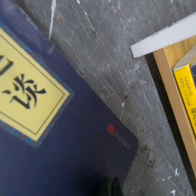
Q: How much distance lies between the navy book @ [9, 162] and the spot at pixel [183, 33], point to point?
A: 0.131 m
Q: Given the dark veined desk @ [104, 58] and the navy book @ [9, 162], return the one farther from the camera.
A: the dark veined desk
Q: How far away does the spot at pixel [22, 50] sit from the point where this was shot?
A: 0.080 m
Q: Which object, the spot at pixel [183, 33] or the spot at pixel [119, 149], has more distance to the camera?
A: the spot at pixel [119, 149]
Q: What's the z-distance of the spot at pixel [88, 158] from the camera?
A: 0.098 m
